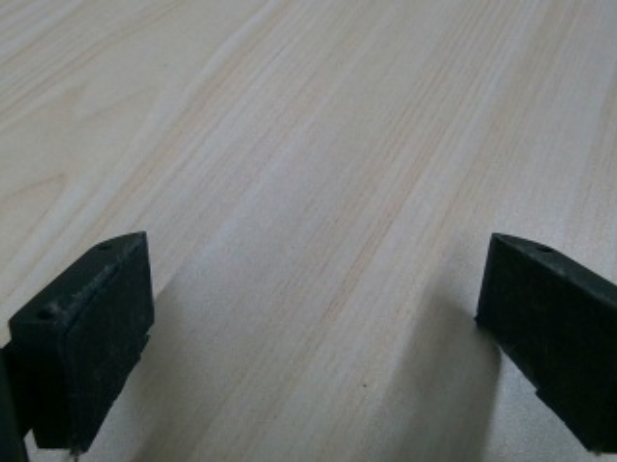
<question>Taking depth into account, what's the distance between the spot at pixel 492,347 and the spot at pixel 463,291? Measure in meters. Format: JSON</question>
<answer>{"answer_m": 0.015}</answer>
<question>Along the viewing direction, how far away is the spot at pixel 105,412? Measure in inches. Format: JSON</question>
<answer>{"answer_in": 2.7}</answer>
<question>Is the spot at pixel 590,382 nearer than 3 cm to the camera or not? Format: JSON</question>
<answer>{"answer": false}</answer>
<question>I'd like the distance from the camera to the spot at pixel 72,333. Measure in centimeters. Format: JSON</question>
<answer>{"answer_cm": 5.9}</answer>
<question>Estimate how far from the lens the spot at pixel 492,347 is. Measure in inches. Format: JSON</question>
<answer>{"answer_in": 4.1}</answer>
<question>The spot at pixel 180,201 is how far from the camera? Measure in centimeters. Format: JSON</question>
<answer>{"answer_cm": 11.8}</answer>
